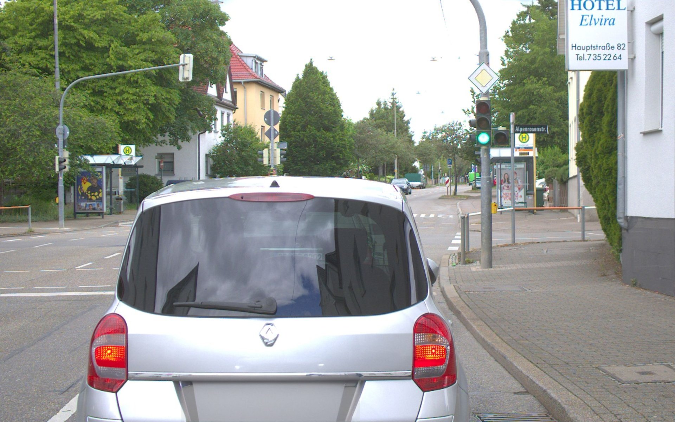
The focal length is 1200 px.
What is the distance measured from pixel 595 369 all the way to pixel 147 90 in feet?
177

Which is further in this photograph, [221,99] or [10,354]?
[221,99]

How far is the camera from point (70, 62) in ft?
202

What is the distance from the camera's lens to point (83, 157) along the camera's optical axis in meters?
50.3

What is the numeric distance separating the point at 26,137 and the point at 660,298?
1516 inches

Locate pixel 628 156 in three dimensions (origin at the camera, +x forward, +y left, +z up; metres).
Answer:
(16.79, -4.09, 0.70)

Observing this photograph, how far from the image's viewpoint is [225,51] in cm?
6866

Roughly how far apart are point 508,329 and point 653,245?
438 centimetres

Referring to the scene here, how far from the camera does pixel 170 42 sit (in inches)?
2547

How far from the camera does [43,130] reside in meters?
48.7

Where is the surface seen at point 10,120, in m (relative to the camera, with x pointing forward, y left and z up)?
(48.81, 13.16, 3.45)

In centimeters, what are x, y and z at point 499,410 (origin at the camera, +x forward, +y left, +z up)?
(840, -114, -141)

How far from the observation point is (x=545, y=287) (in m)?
17.1

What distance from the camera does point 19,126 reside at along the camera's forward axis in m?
49.6

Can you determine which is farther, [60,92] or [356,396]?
[60,92]

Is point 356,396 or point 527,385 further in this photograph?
point 527,385

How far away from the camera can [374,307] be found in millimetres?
4782

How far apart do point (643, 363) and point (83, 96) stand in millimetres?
45989

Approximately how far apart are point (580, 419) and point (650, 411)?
488 mm

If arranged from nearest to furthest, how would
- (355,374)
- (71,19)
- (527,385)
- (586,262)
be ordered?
(355,374) → (527,385) → (586,262) → (71,19)

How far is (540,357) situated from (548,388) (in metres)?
1.52

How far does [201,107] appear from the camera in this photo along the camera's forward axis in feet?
229

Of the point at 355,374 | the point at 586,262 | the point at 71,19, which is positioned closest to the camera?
the point at 355,374
